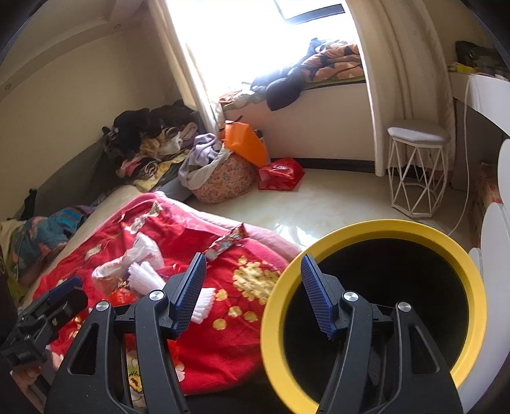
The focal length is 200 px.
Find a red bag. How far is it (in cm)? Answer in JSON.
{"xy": [280, 174], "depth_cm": 146.6}
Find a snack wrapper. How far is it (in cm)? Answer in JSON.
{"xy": [225, 244], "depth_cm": 33.0}
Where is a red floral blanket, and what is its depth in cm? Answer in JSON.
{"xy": [229, 344], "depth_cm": 20.7}
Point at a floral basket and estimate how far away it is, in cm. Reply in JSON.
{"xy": [223, 182], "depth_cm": 152.2}
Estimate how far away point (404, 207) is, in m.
0.849
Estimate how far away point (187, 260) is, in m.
0.358
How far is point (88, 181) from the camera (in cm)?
157.2
